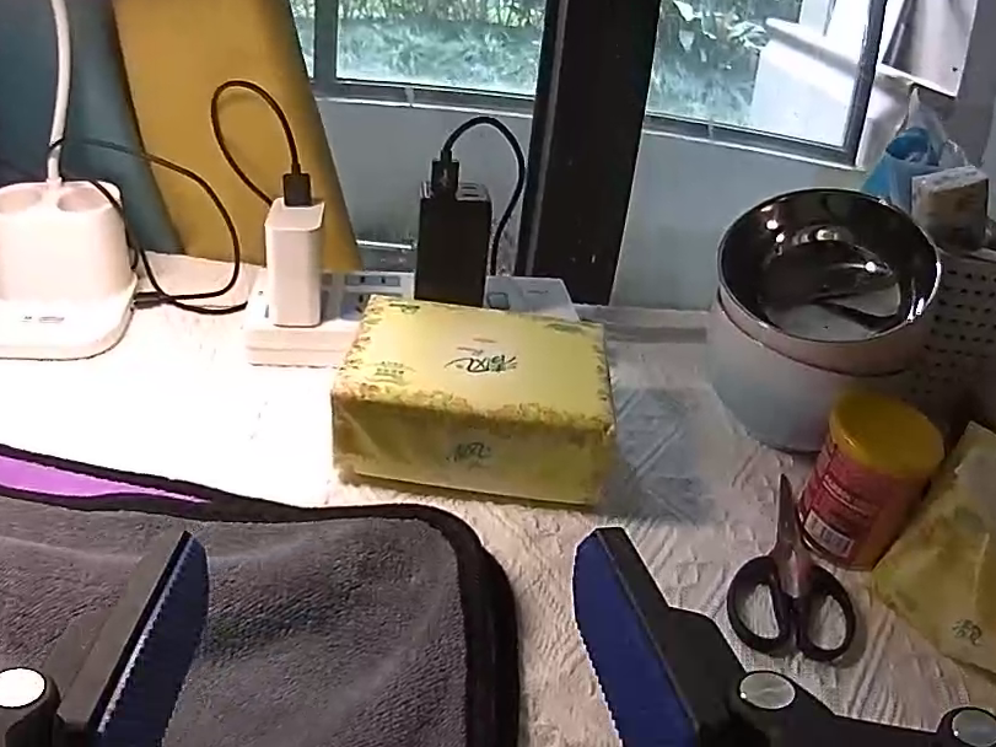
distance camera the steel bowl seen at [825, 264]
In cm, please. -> The depth is 35cm.
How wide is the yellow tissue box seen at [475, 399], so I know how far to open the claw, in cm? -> Close to 12cm.
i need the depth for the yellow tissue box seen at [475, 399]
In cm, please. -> Roughly 31cm.
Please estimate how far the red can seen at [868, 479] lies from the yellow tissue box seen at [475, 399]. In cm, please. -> Best guess: 17cm.
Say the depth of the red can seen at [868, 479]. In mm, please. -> I'd estimate 267mm.
